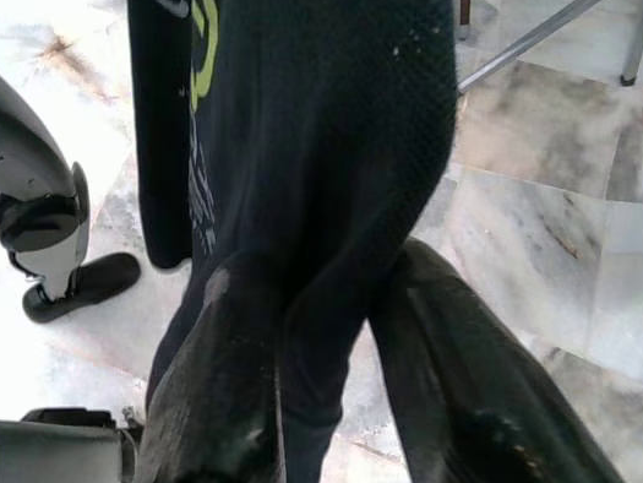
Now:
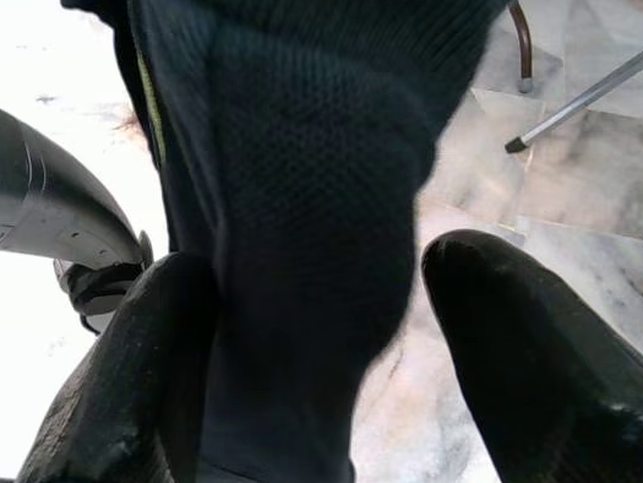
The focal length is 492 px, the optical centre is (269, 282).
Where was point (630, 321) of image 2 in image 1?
[544, 264]
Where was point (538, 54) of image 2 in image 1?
[476, 1]
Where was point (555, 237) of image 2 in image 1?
[484, 184]
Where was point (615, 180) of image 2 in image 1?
[539, 131]
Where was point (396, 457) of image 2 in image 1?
hidden
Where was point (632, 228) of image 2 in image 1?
[551, 177]
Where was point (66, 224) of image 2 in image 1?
out of view
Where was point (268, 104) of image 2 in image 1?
moved
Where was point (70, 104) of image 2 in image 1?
out of view
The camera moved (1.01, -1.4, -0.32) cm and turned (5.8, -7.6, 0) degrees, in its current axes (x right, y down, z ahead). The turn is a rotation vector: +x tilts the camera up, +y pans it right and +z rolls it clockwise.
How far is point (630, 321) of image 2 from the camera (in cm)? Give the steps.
In image 1: (544, 264)
Lens distortion: small
Corrected for the turn = (544, 264) rotated by (-5.8, 7.6, 0) degrees = (638, 315)
Disparity in x = 638 − 630 = 8 px, too small to triangulate
Depth by eye ≈ 85.5 cm
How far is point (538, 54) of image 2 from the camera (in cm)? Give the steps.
In image 1: (476, 1)
Lens distortion: small
Corrected for the turn = (476, 1) rotated by (-5.8, 7.6, 0) degrees = (544, 48)
Disparity in x = 544 − 538 = 6 px, too small to triangulate
Depth by eye ≈ 108.3 cm
